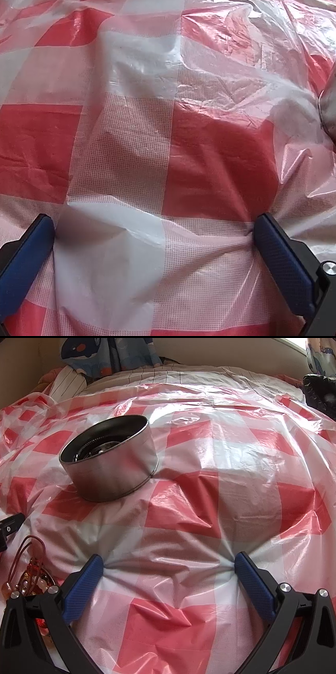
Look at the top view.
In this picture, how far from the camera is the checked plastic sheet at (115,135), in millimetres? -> 107
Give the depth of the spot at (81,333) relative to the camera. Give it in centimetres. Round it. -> 8
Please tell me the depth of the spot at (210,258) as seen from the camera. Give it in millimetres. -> 91
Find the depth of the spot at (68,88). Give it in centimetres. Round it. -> 13
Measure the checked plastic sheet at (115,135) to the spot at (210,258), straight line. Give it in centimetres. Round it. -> 7
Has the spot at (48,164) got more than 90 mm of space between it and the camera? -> Yes
